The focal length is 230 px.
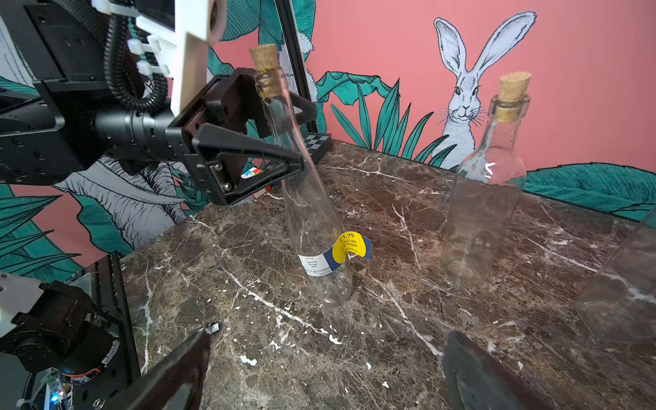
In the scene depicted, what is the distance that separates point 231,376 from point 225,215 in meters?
0.389

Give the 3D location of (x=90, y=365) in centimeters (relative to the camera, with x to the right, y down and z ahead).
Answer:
(-37.0, 22.7, 36.1)

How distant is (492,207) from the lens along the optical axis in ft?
0.823

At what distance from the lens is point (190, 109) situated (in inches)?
7.30

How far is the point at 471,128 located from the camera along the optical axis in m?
0.516

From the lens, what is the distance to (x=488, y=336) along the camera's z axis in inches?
12.02

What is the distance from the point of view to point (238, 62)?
67.0cm

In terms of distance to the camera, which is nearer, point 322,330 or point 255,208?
point 322,330

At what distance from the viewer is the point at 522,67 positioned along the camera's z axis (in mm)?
407

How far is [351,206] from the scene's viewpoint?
54.6 cm

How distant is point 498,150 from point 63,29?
371 mm

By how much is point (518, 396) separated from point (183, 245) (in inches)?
25.98

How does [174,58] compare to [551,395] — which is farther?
[551,395]

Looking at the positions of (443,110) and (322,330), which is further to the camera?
(443,110)

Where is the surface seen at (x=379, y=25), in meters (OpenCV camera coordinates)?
(0.128, -0.409, 0.544)

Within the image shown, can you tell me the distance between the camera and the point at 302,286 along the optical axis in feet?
1.380

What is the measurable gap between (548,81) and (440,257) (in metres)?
0.337

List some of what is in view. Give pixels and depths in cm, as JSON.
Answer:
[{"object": "bottle", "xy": [311, 228], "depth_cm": 25.2}, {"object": "label", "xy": [340, 250], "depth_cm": 28.6}, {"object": "table", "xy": [390, 354], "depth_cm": 31.5}, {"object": "corked spare bottles", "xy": [482, 199], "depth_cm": 24.9}]
